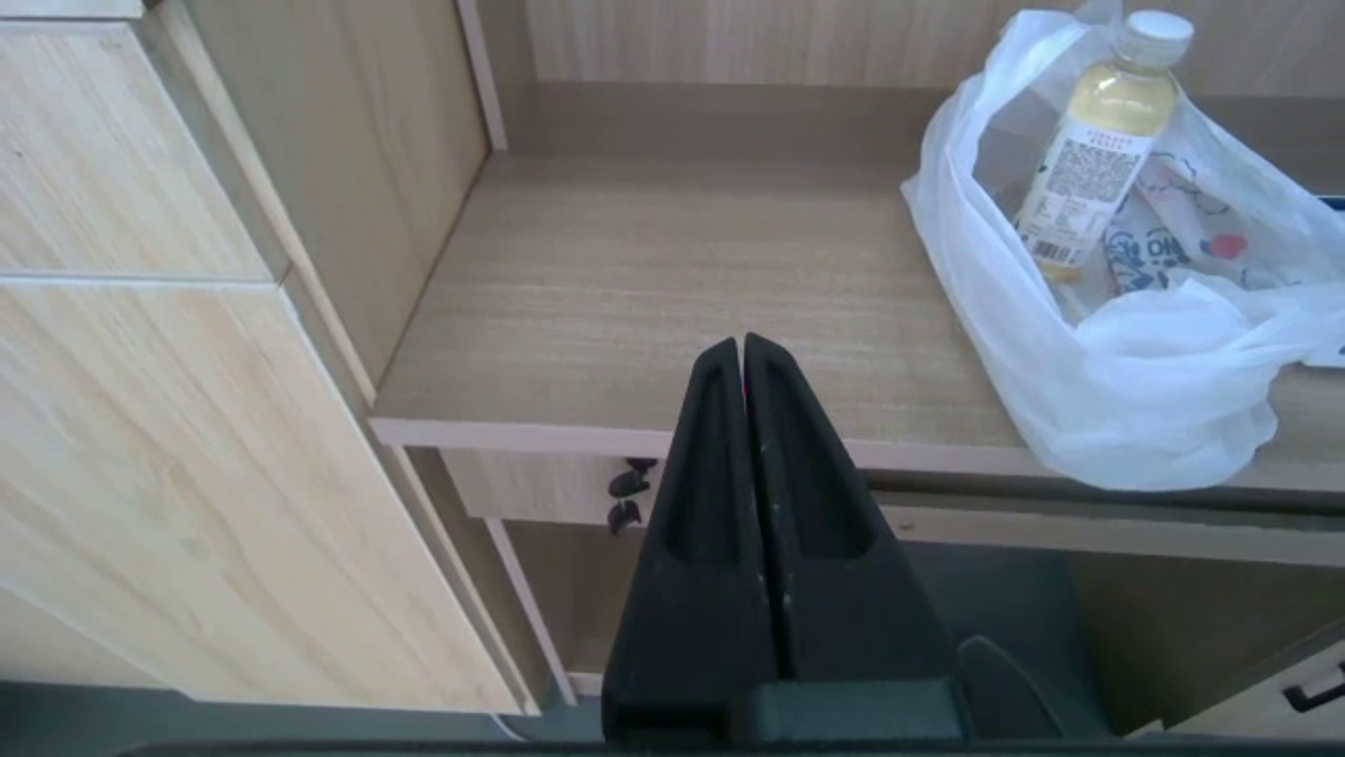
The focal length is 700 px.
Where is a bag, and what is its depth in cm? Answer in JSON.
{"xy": [1131, 375], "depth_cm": 34.5}
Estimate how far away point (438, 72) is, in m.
0.520
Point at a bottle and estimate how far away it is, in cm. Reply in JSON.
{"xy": [1123, 104], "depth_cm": 43.2}
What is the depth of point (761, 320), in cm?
49.0
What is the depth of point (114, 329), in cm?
37.9
